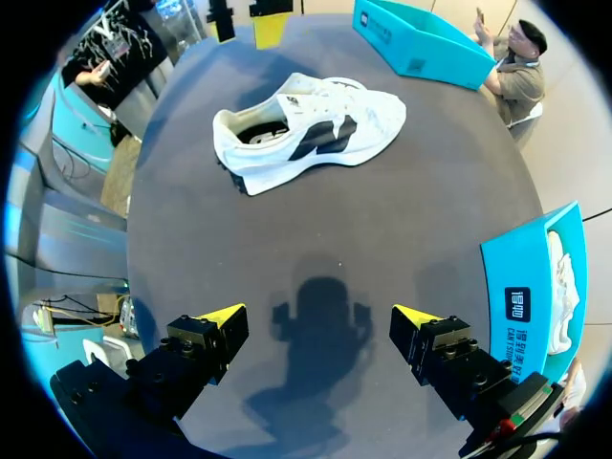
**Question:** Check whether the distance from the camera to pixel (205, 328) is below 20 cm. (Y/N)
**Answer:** Y

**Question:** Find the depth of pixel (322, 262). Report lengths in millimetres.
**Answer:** approximately 260 mm

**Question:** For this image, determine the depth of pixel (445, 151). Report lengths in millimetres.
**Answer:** approximately 294 mm

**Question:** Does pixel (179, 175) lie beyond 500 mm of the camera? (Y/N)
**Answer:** N

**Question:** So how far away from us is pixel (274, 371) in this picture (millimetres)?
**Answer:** approximately 232 mm

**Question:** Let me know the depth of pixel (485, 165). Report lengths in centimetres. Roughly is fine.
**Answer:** approximately 29 cm

